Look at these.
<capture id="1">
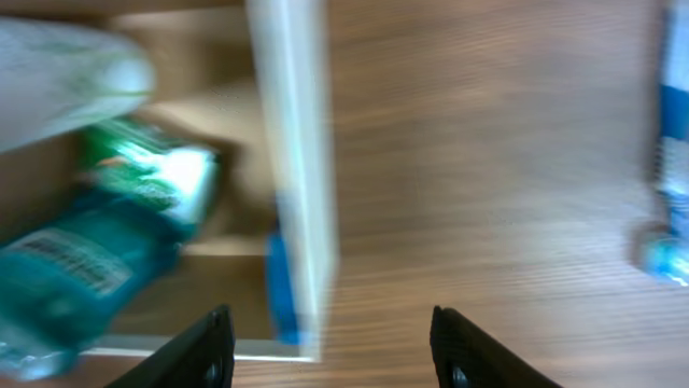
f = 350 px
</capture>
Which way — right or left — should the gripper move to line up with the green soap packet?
Left.
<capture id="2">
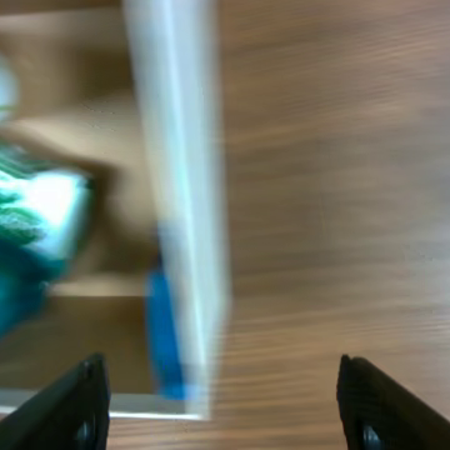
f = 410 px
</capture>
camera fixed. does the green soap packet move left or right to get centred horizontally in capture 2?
Right.
